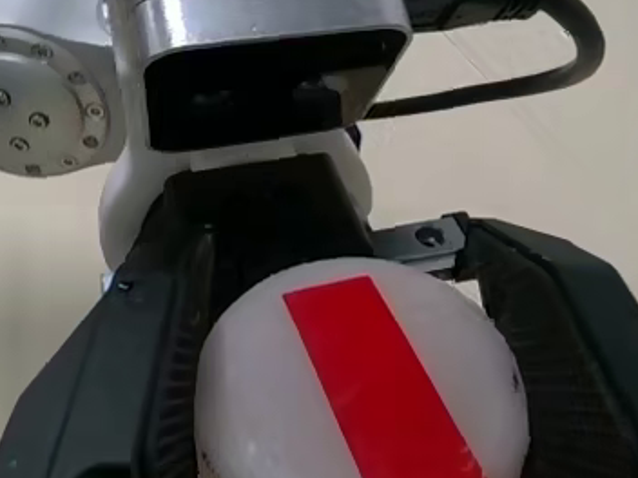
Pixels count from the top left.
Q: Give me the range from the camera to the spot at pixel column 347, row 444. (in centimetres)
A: roughly 7.4 centimeters
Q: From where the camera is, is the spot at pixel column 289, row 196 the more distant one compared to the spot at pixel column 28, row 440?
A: yes
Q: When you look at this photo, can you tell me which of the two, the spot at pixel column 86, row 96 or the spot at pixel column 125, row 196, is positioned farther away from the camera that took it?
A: the spot at pixel column 86, row 96
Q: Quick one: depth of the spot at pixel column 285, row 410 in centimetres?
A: roughly 7.6 centimeters
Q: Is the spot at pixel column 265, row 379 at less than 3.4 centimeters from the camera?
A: no
